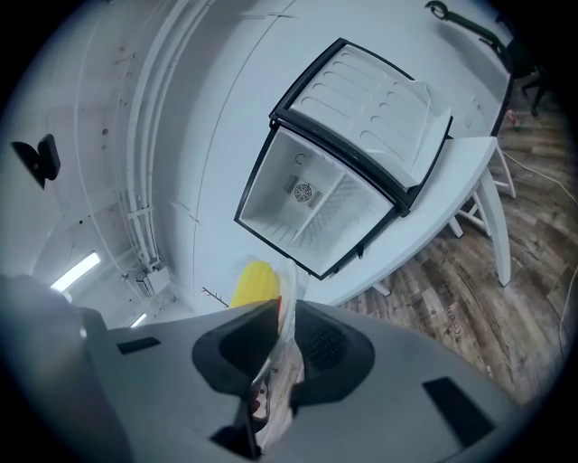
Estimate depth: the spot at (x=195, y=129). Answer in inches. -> I'd estimate 42.8 inches.
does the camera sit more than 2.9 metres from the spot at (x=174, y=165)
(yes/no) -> no
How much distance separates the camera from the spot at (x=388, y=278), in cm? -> 101.8 centimetres, roughly.
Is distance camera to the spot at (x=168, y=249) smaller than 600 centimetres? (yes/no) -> yes
